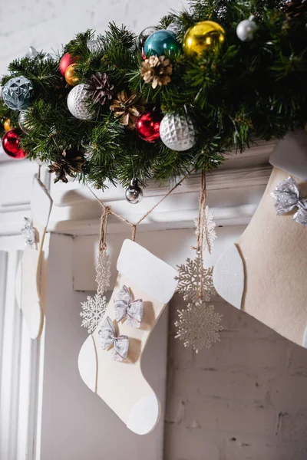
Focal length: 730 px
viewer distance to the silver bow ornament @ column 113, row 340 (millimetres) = 1149
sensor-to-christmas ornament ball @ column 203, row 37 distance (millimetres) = 930
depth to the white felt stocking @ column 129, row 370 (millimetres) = 1138
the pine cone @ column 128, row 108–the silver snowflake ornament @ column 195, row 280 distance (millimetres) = 266
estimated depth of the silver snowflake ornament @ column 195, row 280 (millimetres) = 1057
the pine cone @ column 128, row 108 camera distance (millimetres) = 1032
